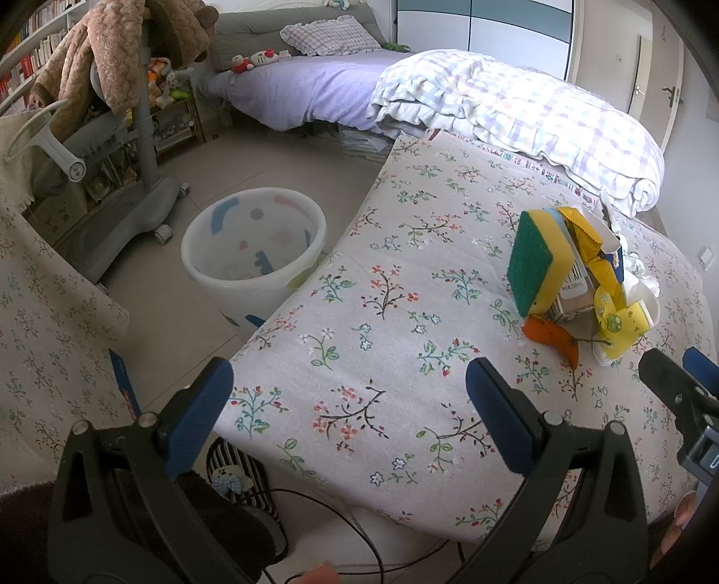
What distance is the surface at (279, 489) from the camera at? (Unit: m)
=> roughly 0.375 m
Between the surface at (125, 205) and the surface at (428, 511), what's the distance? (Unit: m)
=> roughly 1.194 m
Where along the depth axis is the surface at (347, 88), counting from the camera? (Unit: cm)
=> roughly 68.6 cm
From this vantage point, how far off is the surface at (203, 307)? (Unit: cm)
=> roughly 61.8 cm
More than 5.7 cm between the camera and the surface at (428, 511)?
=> yes
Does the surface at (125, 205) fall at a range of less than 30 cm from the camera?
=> no
